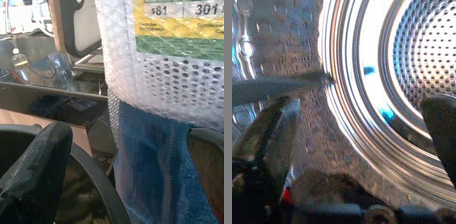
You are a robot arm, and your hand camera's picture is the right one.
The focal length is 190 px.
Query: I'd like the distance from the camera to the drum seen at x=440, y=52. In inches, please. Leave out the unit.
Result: 15.6
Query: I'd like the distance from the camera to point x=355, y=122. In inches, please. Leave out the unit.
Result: 17.8
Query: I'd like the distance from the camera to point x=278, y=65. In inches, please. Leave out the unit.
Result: 14.4
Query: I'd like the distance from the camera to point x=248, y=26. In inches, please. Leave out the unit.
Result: 10.8
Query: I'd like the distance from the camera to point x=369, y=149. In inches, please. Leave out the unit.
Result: 17.4
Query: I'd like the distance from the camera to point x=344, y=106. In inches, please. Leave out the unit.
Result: 17.7
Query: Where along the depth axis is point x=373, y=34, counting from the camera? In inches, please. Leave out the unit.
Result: 16.4
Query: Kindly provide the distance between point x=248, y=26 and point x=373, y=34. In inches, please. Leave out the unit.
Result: 10.1
